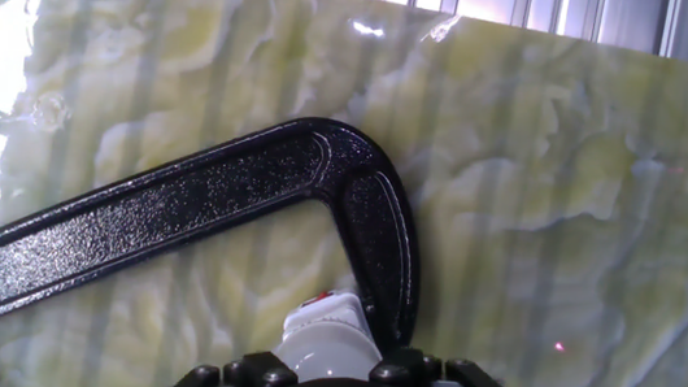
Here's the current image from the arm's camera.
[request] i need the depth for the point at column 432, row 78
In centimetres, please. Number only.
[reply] 32.7
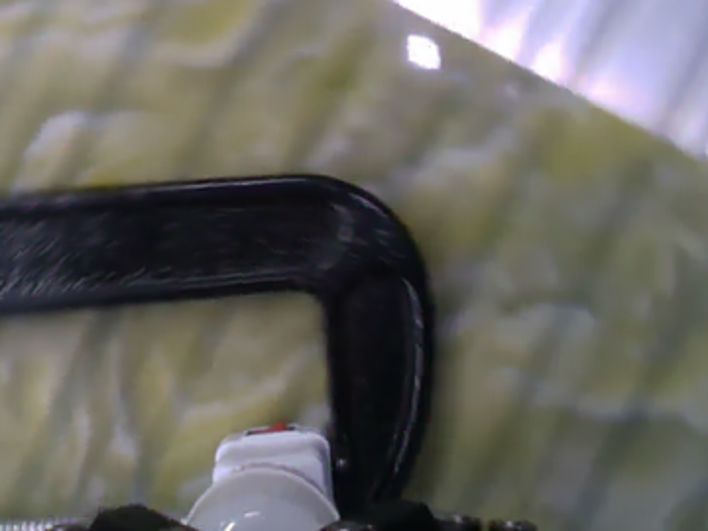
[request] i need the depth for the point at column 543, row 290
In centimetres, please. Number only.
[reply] 35.2
